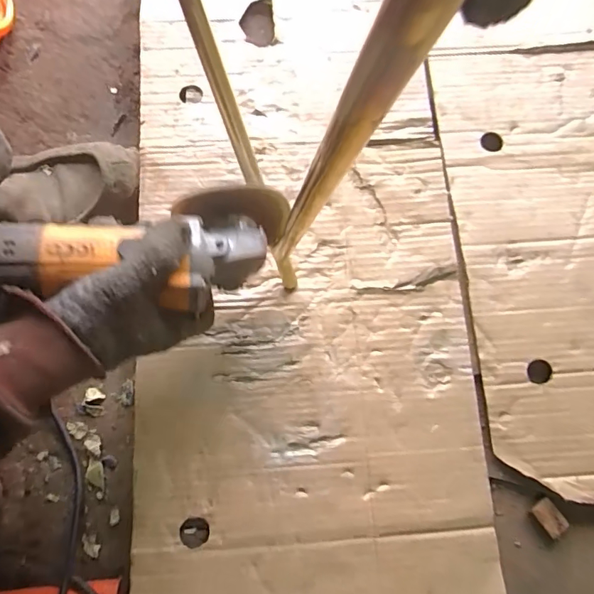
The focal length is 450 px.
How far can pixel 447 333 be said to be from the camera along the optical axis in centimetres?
46.1

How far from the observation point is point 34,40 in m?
0.59

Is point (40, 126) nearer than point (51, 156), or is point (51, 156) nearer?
point (51, 156)

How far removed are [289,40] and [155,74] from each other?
16.3 centimetres

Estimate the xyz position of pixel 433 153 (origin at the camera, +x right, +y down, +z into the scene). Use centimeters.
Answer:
(15.1, -16.0, 50.4)

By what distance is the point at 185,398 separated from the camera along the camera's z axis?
440 mm

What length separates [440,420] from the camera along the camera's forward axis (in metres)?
0.44

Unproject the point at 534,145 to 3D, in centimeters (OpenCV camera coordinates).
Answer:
(27.0, -17.3, 51.5)

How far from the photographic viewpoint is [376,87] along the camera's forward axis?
0.12 meters

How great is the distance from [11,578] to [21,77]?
56.6 centimetres

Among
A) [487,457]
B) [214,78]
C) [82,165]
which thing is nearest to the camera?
[214,78]

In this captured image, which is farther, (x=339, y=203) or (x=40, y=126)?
(x=40, y=126)

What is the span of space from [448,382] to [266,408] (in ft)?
0.60

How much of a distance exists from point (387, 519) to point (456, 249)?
10.92 inches

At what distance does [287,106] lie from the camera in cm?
52.3

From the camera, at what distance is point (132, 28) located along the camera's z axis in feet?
1.94

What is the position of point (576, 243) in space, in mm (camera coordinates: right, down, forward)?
(296, -57, 480)

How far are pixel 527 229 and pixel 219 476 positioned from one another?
0.40 metres

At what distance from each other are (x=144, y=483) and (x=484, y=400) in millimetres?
333

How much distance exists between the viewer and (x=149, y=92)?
1.699ft

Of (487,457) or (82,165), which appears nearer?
(487,457)

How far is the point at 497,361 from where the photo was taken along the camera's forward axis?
452mm

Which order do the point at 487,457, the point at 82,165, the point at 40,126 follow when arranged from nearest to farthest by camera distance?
the point at 487,457 → the point at 82,165 → the point at 40,126
